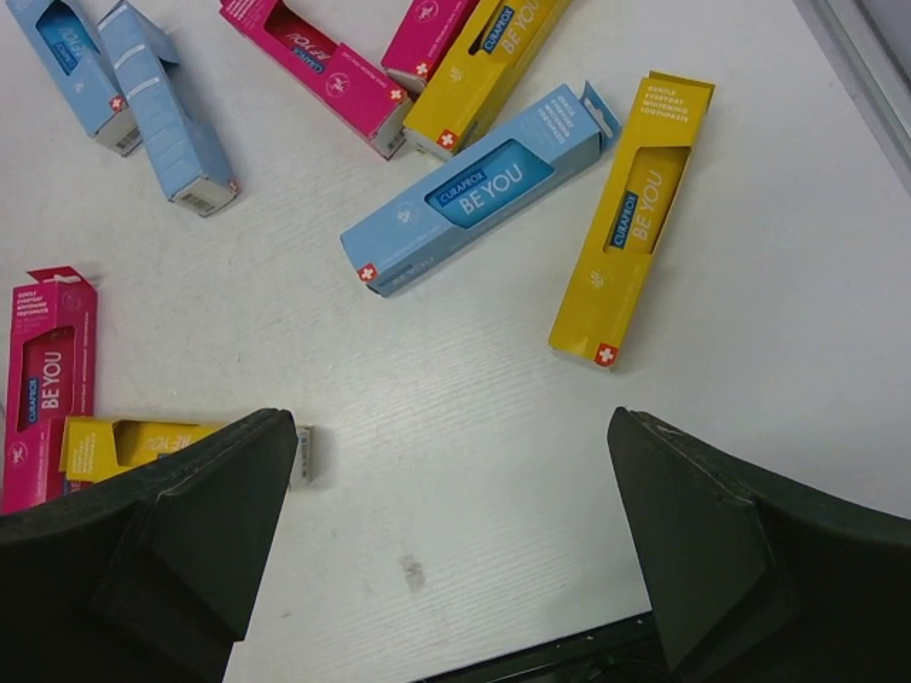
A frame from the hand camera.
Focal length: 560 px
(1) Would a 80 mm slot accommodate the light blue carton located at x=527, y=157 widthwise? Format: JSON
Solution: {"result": true}
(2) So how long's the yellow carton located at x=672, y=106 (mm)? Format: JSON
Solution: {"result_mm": 157}
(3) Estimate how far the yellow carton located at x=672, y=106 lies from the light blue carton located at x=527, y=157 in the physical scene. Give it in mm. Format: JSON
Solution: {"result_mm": 80}
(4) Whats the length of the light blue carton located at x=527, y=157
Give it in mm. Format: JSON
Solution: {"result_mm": 170}
